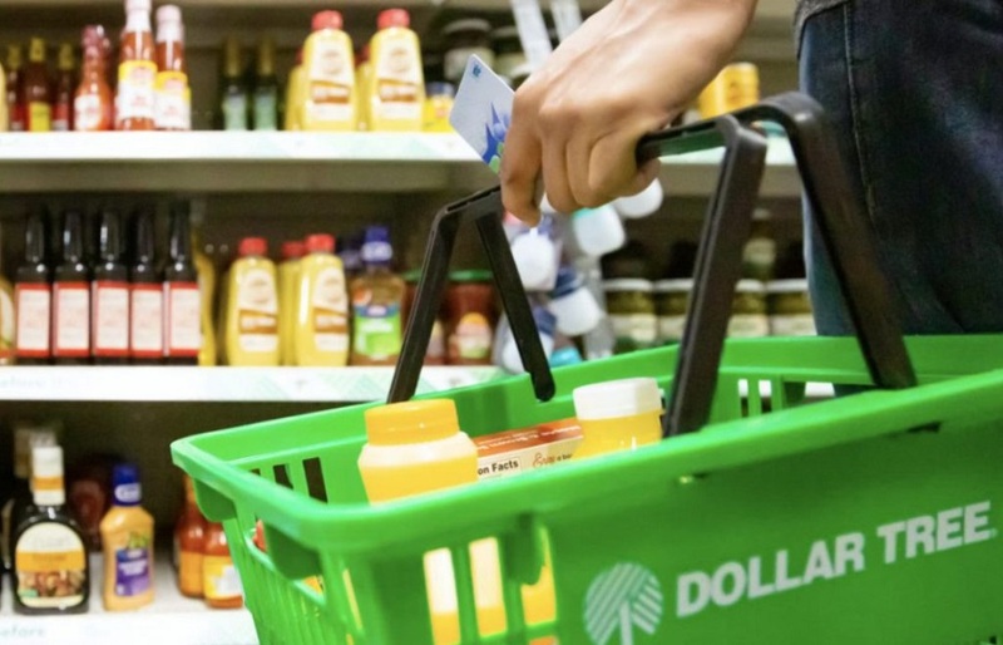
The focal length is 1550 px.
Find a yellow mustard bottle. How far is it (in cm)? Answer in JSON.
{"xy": [127, 543], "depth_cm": 214.1}
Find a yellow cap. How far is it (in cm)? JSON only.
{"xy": [411, 422], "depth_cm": 85.9}
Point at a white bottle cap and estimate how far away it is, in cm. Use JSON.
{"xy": [617, 399], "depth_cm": 91.8}
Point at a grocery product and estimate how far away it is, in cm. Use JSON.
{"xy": [49, 546], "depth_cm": 209.7}
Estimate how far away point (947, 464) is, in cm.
84.7
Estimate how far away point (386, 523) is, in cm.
70.2
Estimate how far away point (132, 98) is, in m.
2.101
